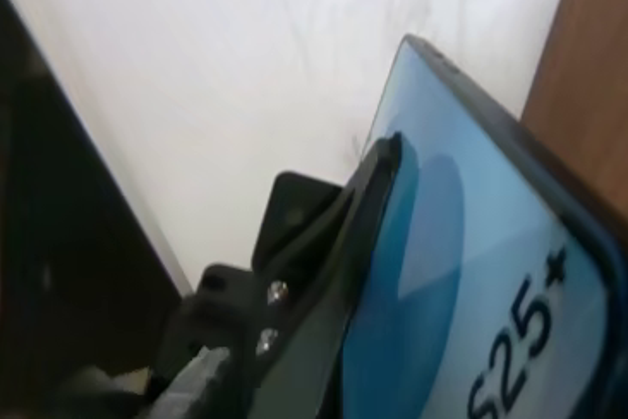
how much do we shift the wrist sideways to center the fingers on the phone
Answer in cm. Positive means right.
=> 1.8
